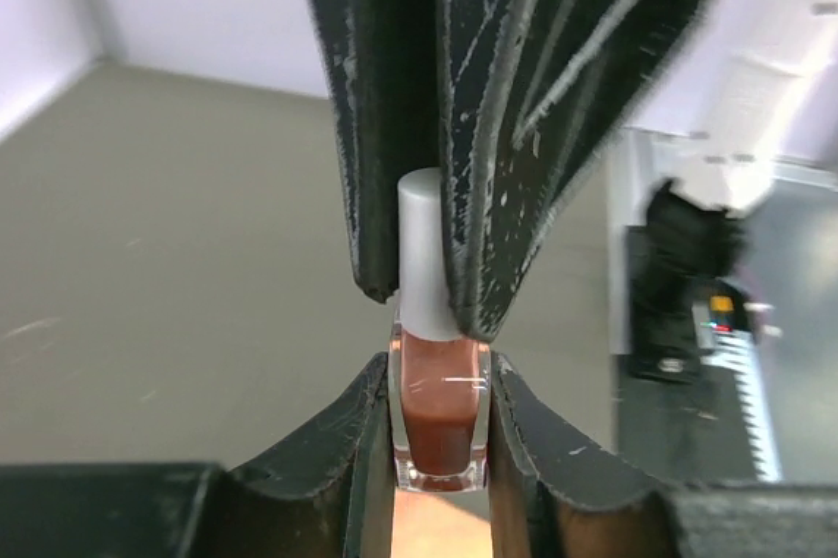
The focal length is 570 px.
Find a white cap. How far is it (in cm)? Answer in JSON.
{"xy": [425, 315], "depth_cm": 10.8}
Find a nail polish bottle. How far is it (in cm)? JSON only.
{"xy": [438, 369], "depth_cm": 11.0}
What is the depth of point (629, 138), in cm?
76.3
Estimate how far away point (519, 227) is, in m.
0.10
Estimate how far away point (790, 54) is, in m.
0.36
